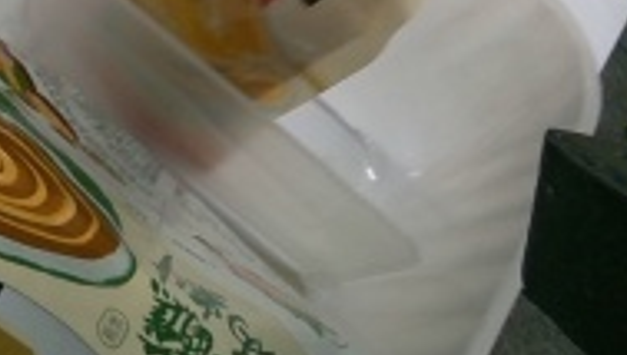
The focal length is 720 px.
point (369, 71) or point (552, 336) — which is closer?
point (369, 71)

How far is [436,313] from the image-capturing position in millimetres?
180

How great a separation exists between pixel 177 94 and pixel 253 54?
32 millimetres

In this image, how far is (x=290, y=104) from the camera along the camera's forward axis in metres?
0.180

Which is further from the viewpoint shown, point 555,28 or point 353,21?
point 555,28

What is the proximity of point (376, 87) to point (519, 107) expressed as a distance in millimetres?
54

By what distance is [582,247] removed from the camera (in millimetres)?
93

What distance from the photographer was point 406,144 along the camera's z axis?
25.6cm

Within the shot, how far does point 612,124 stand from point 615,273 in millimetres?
1204

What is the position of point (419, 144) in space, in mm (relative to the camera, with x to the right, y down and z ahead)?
(35, -12, 252)

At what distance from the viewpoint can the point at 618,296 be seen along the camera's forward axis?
0.088 meters

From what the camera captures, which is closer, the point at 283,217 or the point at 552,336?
the point at 283,217

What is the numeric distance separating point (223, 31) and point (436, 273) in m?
0.084

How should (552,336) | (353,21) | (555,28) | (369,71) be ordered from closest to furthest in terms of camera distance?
(353,21) → (555,28) → (369,71) → (552,336)

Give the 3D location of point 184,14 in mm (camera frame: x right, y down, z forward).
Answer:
(-32, -40, 174)

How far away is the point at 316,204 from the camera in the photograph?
19.7 cm

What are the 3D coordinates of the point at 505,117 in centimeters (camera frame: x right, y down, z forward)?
(5.3, -1.7, 21.4)

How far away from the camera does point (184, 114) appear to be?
7.60 inches

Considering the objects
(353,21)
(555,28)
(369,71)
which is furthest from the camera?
(369,71)

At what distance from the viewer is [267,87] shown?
175mm

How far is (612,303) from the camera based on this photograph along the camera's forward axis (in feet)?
0.294

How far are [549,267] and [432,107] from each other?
141 mm

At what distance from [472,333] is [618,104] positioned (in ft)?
3.818
